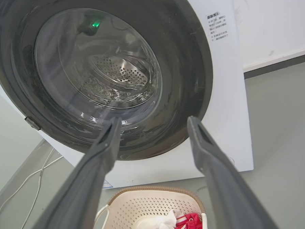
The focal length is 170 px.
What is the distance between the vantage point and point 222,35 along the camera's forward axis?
1.006 feet

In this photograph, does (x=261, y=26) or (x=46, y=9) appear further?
(x=261, y=26)

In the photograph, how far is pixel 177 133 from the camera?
0.423m

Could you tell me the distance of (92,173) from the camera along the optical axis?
0.078m

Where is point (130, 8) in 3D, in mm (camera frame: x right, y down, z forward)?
(-37, -173, 271)

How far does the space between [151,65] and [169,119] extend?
0.133 m

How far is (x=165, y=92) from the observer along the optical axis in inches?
14.98

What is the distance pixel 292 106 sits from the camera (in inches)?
27.95

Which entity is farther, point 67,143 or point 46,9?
point 67,143

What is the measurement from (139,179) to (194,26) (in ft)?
1.881

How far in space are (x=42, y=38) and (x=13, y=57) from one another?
81 mm

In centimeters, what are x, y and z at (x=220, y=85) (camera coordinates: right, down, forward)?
(14.7, -6.4, 37.0)

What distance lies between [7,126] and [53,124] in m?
0.994

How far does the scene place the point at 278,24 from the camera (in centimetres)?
79.1

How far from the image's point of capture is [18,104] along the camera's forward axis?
0.437 meters

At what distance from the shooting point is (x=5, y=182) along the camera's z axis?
1.122 m

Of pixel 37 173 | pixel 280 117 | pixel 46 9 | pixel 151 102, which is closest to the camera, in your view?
pixel 46 9

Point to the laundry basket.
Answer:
(145,203)
